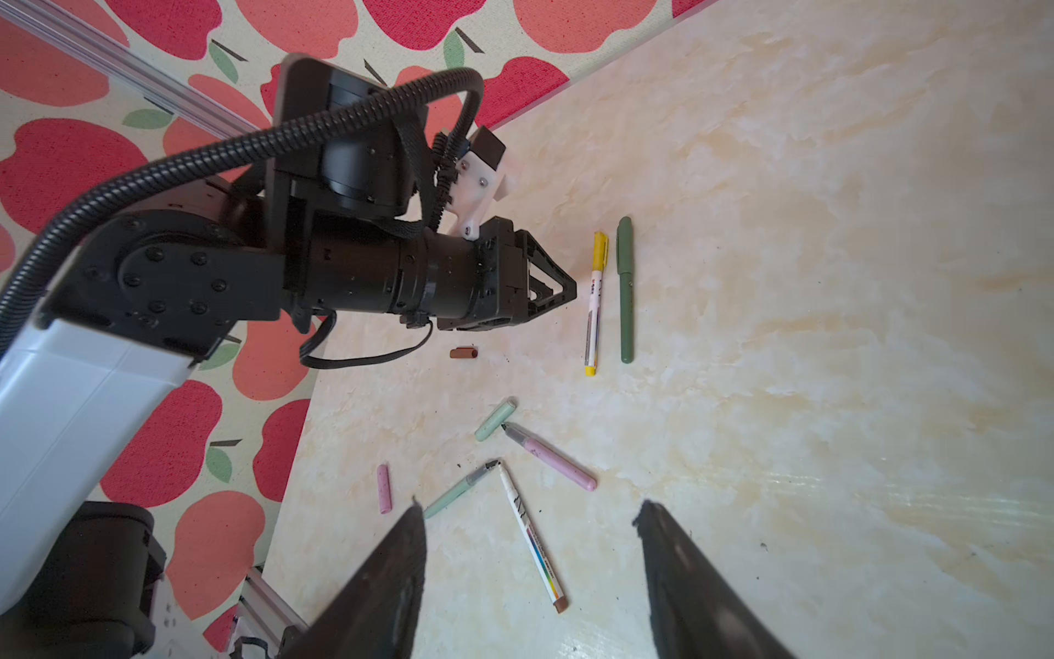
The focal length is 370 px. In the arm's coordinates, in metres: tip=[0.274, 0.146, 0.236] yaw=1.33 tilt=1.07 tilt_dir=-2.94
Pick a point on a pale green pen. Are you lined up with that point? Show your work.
Pale green pen: pixel (477, 474)
Going straight down, the gripper lands at: (730, 508)
Gap right in the image ≈ -0.240 m
Gap up in the image ≈ 0.030 m
Image right, in the arm's axes = (cos(yaw), sin(yaw)) = (cos(1.33), sin(1.33)) = (0.238, 0.971)
Image up, in the arm's axes = (-sin(yaw), cos(yaw)) = (-0.971, 0.238)
Move = gap right × image right + gap up × image up = -0.240 × (0.238, 0.971) + 0.030 × (-0.971, 0.238) = (-0.086, -0.226) m
Target = tip + move = (0.274, 0.146) + (-0.086, -0.226) = (0.188, -0.080) m
Length of the move = √((-0.086)² + (-0.226)²) = 0.242 m
Lined up (within 0.02 m)? 0.242 ≥ 0.02, so no
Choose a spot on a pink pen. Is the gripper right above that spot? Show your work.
Pink pen: pixel (521, 437)
Going straight down, the gripper lands at: (730, 508)
Gap right in the image ≈ -0.178 m
Gap up in the image ≈ 0.060 m
Image right, in the arm's axes = (cos(yaw), sin(yaw)) = (cos(1.33), sin(1.33)) = (0.238, 0.971)
Image up, in the arm's axes = (-sin(yaw), cos(yaw)) = (-0.971, 0.238)
Move = gap right × image right + gap up × image up = -0.178 × (0.238, 0.971) + 0.060 × (-0.971, 0.238) = (-0.101, -0.159) m
Target = tip + move = (0.274, 0.146) + (-0.101, -0.159) = (0.173, -0.013) m
Length of the move = √((-0.101)² + (-0.159)²) = 0.188 m
Lined up (within 0.02 m)? 0.188 ≥ 0.02, so no
